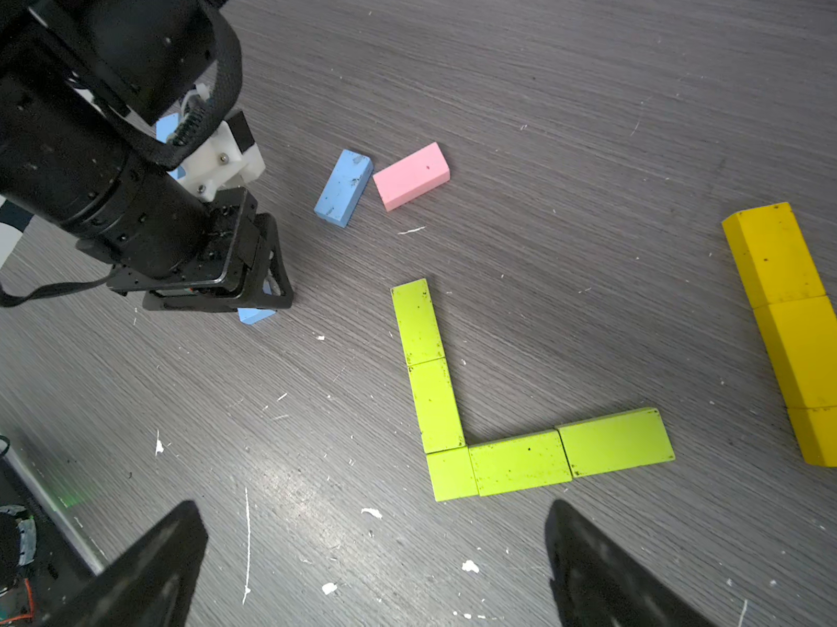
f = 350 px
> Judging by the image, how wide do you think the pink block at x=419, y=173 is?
1.3 inches
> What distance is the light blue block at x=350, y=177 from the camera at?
12.3 inches
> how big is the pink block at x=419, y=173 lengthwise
2.4 inches
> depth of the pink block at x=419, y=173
11.6 inches
